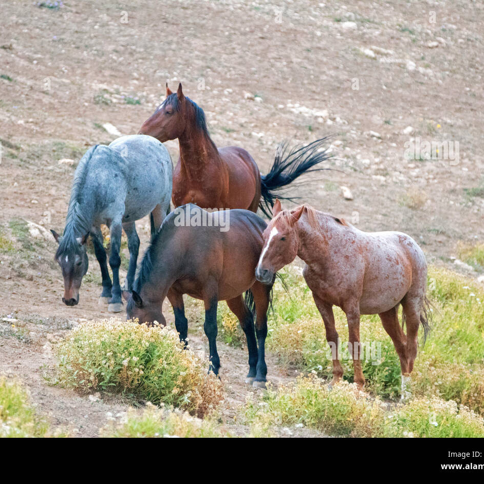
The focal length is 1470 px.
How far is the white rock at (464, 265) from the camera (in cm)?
2554.7
